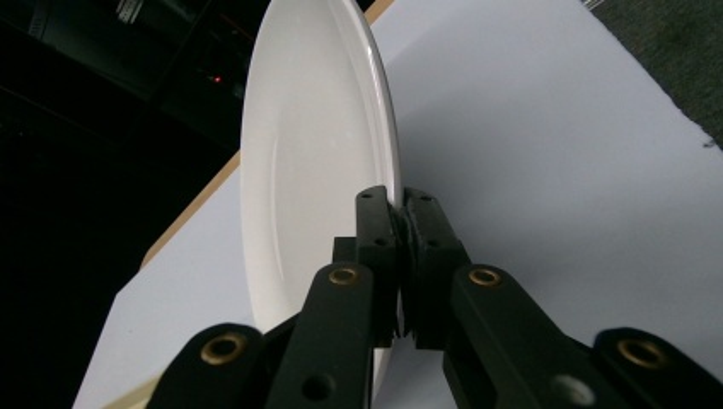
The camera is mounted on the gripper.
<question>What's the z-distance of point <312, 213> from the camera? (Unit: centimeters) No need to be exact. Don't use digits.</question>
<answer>Twenty-one centimetres</answer>
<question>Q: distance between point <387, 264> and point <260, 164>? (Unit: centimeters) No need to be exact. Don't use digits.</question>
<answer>Nineteen centimetres</answer>
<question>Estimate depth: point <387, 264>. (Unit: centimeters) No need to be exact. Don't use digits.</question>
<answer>Eight centimetres</answer>
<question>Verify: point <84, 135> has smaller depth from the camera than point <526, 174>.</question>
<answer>No</answer>
